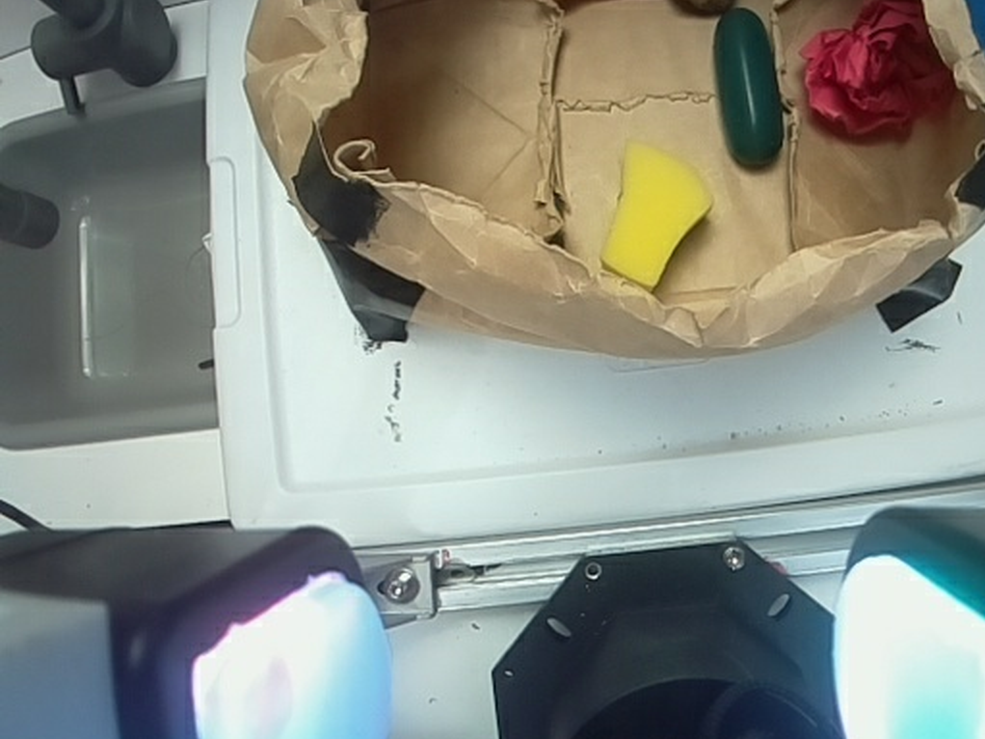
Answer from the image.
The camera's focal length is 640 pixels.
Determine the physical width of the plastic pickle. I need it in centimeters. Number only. 2.6
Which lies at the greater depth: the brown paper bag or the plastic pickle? plastic pickle
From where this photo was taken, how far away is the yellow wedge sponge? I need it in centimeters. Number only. 26.3
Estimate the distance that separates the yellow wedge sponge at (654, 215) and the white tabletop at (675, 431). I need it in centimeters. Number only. 9.5
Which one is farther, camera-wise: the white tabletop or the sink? sink
